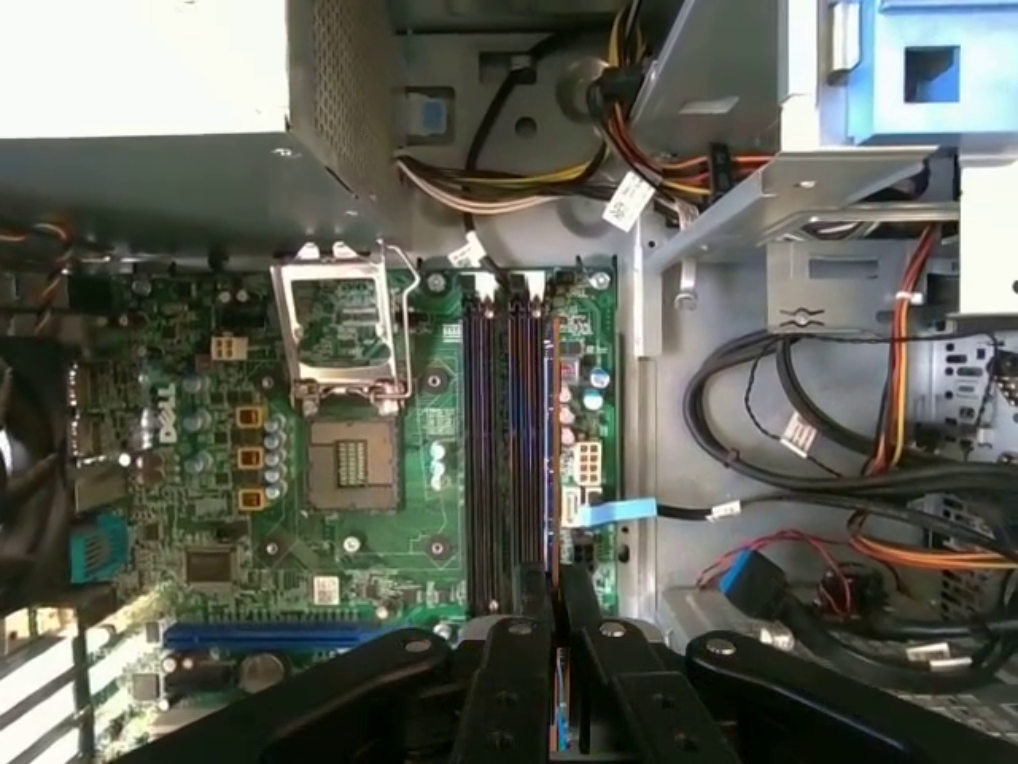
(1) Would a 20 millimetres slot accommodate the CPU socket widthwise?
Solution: no
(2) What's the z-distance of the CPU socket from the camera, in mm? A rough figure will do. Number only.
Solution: 281
